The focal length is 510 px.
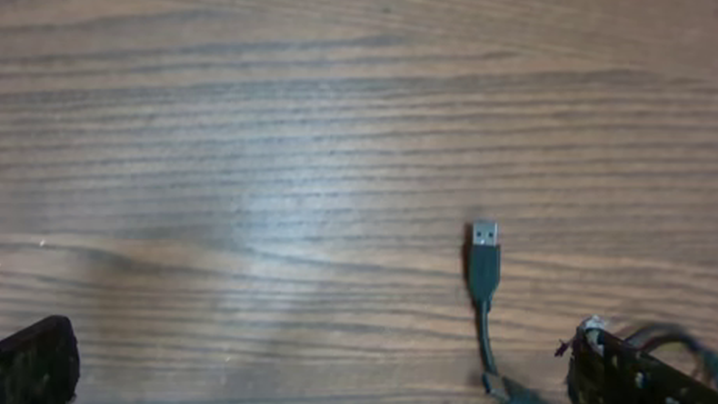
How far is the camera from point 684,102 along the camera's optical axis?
0.337 m

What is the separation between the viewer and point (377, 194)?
0.271 m

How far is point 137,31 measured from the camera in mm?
242

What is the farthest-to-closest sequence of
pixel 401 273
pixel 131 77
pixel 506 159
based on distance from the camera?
pixel 506 159 > pixel 401 273 > pixel 131 77

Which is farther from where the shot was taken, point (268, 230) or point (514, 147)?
point (514, 147)

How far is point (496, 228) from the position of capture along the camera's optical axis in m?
0.283

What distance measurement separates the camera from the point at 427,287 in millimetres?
275

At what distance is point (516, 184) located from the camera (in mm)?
295

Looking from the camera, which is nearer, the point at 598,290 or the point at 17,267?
the point at 17,267

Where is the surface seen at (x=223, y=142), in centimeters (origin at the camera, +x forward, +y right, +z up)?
(25.0, -6.8, 3.0)

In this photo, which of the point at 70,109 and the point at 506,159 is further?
the point at 506,159

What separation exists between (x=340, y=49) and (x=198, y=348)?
6.65 inches

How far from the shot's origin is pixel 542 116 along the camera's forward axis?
305mm

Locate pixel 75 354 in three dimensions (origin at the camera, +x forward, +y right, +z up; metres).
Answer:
(0.096, -0.055, -0.030)

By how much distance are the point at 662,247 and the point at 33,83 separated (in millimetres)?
362

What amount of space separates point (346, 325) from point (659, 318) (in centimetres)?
19.4

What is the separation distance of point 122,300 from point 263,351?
7.1 cm

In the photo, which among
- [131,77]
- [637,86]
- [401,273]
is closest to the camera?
[131,77]

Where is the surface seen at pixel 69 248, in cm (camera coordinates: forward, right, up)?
(22.6, -13.3, -2.2)

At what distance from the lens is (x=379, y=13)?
28.0 cm

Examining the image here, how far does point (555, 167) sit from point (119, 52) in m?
0.248

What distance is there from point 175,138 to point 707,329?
333mm

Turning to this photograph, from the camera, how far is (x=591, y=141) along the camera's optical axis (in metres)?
0.313
